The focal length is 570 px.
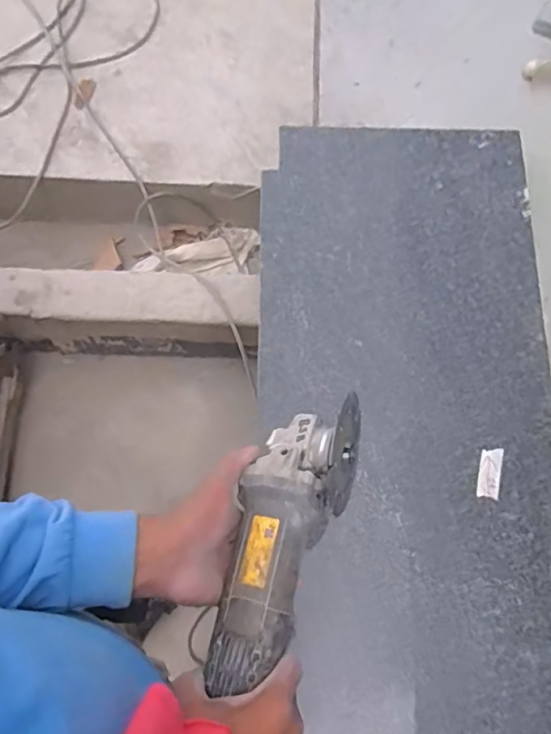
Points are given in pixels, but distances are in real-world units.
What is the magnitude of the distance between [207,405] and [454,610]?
98.8 centimetres

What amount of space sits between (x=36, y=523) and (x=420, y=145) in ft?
2.295

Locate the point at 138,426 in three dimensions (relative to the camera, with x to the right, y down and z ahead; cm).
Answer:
(-35.2, 16.1, 146.3)

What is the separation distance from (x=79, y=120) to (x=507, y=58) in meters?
1.145

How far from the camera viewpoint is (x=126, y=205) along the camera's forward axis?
5.449ft

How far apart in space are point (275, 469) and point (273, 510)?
0.110ft

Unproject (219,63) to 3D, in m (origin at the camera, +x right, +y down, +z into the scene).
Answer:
(-0.157, -0.843, 1.774)

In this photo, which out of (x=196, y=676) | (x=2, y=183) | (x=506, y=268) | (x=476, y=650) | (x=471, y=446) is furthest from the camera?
(x=2, y=183)

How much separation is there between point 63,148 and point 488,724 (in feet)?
5.284

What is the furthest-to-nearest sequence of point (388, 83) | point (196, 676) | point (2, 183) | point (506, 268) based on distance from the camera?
1. point (2, 183)
2. point (388, 83)
3. point (506, 268)
4. point (196, 676)

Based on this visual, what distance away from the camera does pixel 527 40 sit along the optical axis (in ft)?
3.170

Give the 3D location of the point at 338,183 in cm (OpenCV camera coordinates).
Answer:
(8.4, -23.7, 80.4)

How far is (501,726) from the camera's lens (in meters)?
0.538

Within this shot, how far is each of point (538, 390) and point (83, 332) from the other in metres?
1.080

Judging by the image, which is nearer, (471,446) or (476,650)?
(476,650)

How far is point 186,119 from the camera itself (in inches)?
63.47

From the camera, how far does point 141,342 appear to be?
4.790ft

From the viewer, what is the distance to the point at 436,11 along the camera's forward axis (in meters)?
0.970

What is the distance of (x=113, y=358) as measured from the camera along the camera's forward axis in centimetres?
153.4

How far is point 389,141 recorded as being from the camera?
0.840 meters

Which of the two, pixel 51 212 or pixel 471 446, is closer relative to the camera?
pixel 471 446

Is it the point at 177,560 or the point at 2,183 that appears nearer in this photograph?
the point at 177,560

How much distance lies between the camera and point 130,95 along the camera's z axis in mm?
1659
